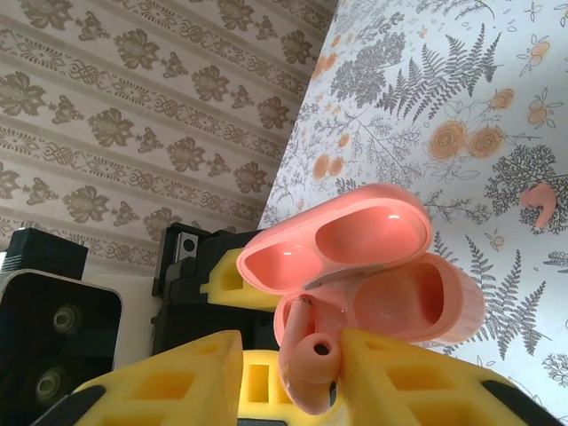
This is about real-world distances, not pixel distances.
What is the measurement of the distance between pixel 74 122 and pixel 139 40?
7.02 inches

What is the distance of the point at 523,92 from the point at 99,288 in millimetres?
332

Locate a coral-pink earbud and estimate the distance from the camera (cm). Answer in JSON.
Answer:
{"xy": [311, 371], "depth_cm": 8.3}

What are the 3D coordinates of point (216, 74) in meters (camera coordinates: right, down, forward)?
(-0.134, -0.263, 0.654)

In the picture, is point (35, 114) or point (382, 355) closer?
point (382, 355)

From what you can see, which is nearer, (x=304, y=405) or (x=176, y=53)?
(x=304, y=405)

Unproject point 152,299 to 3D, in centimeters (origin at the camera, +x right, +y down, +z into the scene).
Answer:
(-6.0, 3.8, 15.3)

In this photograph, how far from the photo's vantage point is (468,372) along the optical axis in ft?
0.216

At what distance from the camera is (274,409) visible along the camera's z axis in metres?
0.102

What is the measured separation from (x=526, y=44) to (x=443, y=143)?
0.335 feet

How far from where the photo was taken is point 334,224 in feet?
0.292

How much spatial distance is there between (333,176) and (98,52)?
0.442 meters

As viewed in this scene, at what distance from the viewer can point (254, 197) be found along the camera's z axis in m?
0.733

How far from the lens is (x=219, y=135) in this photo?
2.229 feet

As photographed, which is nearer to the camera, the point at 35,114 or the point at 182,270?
the point at 182,270

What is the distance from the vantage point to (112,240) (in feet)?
2.075

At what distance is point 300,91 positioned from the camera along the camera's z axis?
2.402 ft

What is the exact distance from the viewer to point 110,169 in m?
0.610
